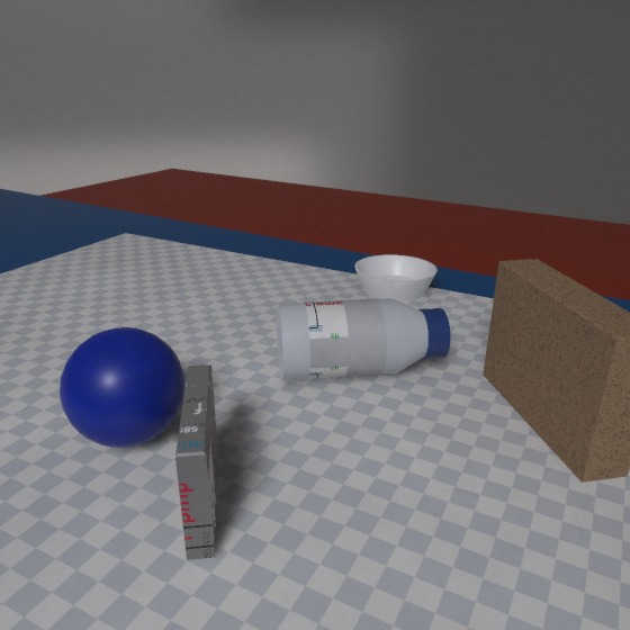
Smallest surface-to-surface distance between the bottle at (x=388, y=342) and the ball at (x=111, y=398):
55 mm
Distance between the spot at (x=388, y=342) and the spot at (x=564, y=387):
94 mm
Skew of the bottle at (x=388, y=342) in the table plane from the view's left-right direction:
8°
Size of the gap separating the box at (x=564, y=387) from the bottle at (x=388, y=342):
22 mm
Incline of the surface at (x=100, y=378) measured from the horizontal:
51°
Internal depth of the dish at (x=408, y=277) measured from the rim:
15 mm
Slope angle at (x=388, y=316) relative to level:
34°
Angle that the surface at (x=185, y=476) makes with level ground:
90°
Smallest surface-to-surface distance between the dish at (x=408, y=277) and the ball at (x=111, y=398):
194 mm
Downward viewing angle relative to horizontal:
24°
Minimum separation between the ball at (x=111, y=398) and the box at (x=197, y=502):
10 mm
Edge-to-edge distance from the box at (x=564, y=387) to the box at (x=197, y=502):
158 mm
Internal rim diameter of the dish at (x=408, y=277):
62 mm
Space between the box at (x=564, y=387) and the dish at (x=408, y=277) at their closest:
111 mm
